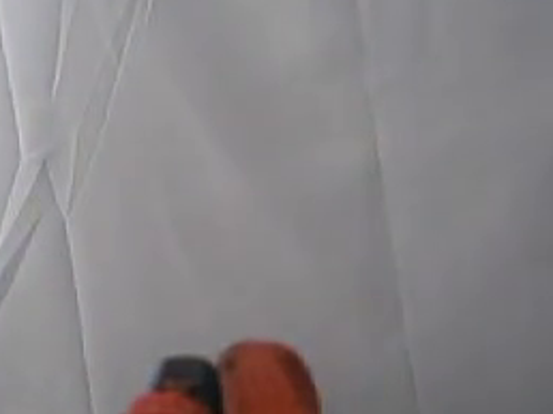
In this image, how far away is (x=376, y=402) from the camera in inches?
30.82

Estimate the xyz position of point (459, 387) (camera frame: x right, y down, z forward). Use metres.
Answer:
(0.130, 0.128, 0.772)

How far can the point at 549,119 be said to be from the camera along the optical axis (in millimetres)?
749

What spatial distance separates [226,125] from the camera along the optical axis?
2.583 ft

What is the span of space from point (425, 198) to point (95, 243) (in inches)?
9.96

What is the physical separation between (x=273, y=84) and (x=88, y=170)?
158mm

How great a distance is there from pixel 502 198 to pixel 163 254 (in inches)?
9.92

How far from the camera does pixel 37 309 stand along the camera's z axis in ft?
2.700

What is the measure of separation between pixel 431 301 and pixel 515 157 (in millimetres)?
118

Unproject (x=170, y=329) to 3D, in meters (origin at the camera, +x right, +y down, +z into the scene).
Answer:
(-0.081, 0.093, 0.806)

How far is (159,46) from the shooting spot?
791 mm

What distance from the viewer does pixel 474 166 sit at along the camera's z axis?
2.493 feet

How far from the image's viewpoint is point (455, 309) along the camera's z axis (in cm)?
76.9

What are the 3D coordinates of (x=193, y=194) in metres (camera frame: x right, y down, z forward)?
(-0.062, -0.010, 0.795)

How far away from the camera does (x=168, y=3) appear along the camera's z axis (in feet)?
2.583

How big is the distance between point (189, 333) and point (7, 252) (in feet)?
0.522

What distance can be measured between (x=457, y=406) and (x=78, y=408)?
0.287 m

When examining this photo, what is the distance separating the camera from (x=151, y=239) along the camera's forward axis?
804 mm
